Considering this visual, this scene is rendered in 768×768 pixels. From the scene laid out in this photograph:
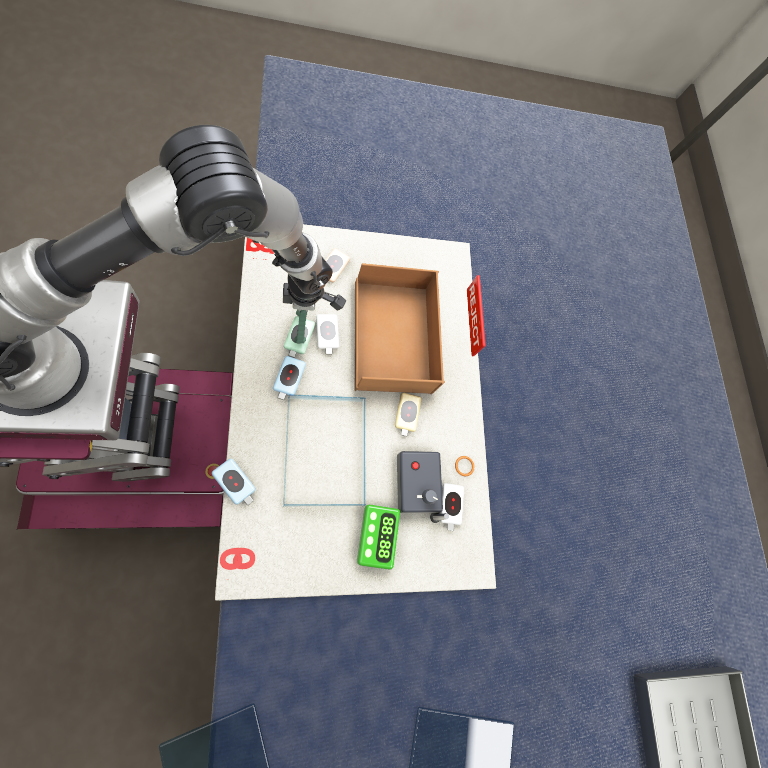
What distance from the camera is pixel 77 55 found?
2.14 m

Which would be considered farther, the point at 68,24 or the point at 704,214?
the point at 704,214

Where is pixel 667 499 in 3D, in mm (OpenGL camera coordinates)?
(755, -308, -1259)

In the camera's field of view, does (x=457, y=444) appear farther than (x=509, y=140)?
No

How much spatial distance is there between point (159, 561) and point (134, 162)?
5.416 ft

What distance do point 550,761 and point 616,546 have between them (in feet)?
1.62

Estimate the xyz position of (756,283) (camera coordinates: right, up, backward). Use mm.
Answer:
(1873, 505, -2375)

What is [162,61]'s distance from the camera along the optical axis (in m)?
2.22

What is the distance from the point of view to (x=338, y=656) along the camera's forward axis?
3.249 feet

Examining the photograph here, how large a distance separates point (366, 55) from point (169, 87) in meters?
1.02

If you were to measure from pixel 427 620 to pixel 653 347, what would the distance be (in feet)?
3.30

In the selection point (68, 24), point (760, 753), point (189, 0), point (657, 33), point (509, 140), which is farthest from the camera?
point (657, 33)

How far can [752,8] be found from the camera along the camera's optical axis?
2.42 metres

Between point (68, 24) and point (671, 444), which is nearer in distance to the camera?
point (671, 444)

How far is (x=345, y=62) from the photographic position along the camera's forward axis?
2456mm

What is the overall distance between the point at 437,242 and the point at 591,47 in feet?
7.13

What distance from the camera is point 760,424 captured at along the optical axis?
7.551ft

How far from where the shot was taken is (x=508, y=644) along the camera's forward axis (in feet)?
3.50

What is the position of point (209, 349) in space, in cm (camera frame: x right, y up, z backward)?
(-69.1, 13.7, -187.1)

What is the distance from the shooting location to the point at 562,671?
107.5 cm

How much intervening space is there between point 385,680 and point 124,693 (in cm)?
102.8

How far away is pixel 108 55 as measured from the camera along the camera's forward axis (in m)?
2.17

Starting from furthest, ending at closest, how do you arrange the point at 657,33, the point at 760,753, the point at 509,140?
the point at 657,33 > the point at 509,140 > the point at 760,753
